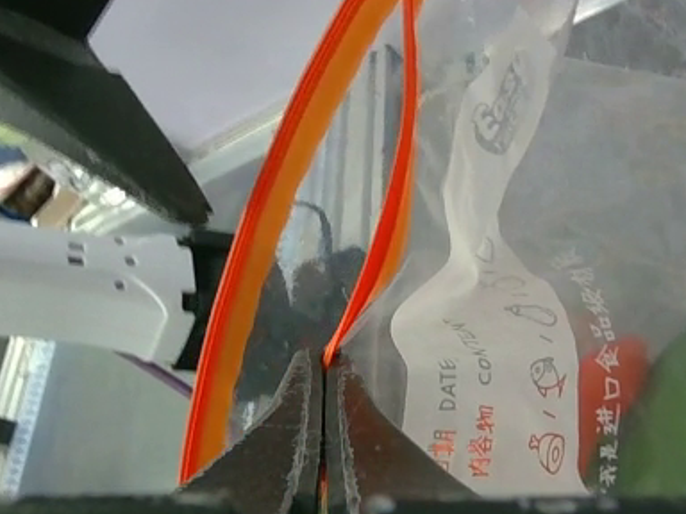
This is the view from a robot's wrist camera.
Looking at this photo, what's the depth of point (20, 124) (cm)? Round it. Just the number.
15
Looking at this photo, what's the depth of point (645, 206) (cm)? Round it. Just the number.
42
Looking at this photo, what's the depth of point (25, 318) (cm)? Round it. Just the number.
37
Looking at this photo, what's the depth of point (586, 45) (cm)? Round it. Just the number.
50
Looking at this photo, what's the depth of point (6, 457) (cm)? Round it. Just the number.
76
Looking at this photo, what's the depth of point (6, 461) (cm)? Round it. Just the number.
75
